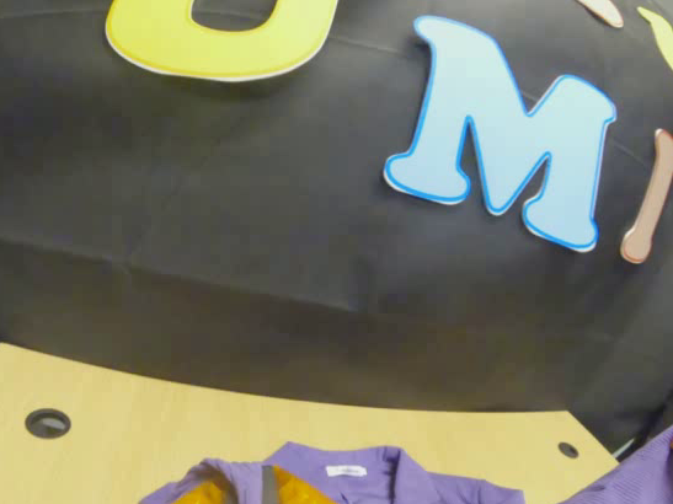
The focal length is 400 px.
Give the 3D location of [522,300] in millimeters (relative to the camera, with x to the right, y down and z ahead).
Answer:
(321, 82, 615)

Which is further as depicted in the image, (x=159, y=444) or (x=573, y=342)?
(x=573, y=342)

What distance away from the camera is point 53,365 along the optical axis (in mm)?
444

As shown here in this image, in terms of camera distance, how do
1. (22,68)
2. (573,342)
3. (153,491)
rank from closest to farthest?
(153,491)
(22,68)
(573,342)

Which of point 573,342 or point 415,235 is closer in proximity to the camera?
point 415,235

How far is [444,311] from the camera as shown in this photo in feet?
1.911

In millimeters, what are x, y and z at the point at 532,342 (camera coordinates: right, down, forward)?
(377, 175, 659)

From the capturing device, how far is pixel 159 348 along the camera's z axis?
0.506m

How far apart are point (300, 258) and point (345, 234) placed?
6.9 centimetres

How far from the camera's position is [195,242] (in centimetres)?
48.1

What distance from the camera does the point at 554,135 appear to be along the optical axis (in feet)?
1.771

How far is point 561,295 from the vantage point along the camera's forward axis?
2.096 feet

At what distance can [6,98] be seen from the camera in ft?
1.247

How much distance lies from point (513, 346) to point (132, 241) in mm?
654

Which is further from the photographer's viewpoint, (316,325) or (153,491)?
(316,325)

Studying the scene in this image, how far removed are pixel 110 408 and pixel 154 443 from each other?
88 millimetres

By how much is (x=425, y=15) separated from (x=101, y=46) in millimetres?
462

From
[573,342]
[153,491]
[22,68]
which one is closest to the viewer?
[153,491]

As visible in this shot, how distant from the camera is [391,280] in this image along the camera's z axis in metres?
0.548

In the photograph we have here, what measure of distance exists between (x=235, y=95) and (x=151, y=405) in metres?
0.482

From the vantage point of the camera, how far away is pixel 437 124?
0.508m

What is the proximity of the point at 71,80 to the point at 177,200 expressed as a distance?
258 millimetres

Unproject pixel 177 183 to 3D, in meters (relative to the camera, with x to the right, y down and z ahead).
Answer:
(-0.196, -0.102, 0.462)
